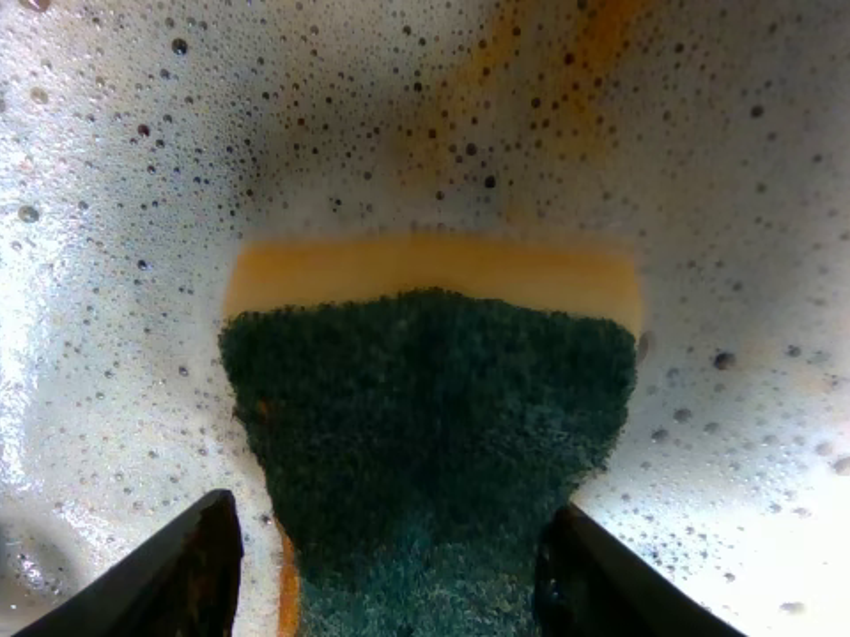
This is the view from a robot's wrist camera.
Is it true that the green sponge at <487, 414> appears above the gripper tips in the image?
Yes.
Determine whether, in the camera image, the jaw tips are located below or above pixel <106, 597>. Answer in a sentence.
In the camera image, the jaw tips are above pixel <106, 597>.
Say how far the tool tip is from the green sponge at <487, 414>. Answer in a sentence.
Measured from the fingertips, the green sponge at <487, 414> is 3.0 centimetres away.
